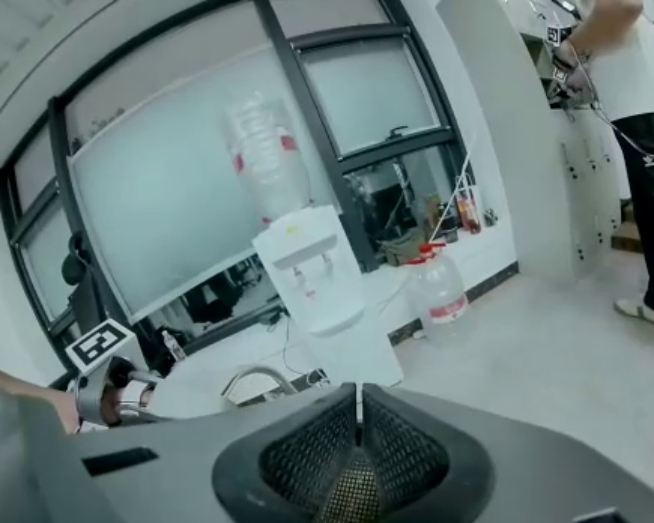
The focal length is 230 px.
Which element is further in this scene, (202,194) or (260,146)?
(202,194)

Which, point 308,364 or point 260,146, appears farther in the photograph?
point 308,364

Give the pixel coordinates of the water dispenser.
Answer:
(311, 269)

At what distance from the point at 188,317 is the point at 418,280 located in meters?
1.510

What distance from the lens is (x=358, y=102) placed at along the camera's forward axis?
1.332 meters

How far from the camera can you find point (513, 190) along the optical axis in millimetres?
1103

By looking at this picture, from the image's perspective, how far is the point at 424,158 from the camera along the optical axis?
5.124ft

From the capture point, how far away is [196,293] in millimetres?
1447

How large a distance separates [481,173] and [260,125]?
1.347m

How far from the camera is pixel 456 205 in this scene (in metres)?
1.403

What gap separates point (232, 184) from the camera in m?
1.331

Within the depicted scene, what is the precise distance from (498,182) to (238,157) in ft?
4.815

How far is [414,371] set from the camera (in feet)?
3.258

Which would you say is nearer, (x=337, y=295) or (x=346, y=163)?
(x=337, y=295)

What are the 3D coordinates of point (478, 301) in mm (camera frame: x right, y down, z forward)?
(966, 250, 1246)

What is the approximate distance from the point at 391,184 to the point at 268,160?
0.998m

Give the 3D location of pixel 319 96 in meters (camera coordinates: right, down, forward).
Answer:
(-0.072, -1.029, 1.271)

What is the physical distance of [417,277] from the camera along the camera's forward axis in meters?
1.007
